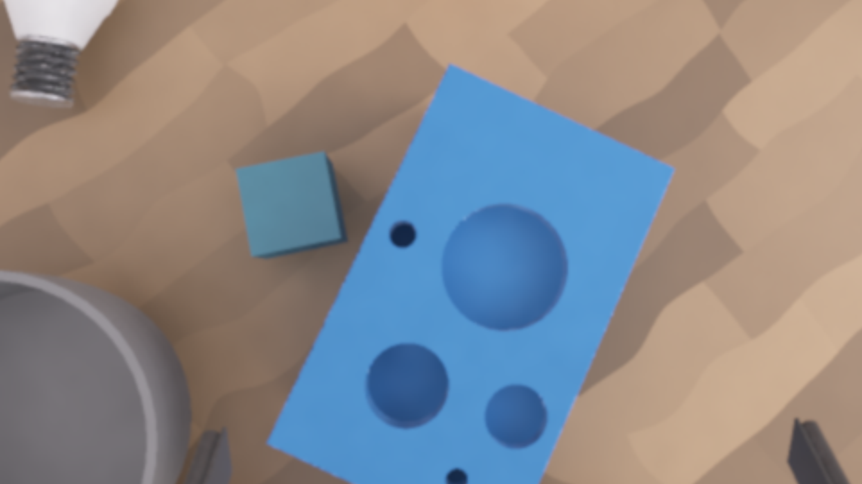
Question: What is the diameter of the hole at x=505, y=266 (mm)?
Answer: ~48 mm

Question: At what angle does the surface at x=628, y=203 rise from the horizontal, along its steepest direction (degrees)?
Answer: ~0°

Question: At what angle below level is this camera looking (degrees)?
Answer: ~87°

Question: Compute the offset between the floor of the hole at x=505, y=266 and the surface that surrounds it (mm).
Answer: ~13 mm

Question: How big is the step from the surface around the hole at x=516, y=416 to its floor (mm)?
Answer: ~11 mm

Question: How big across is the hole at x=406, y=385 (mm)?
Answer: ~31 mm

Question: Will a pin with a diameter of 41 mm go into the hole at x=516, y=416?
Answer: no

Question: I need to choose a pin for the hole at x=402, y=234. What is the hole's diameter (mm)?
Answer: ~11 mm

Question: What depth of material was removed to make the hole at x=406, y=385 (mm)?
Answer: ~18 mm

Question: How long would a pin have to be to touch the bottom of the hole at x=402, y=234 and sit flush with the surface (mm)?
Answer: ~21 mm

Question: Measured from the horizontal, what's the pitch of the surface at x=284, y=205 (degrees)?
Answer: ~0°

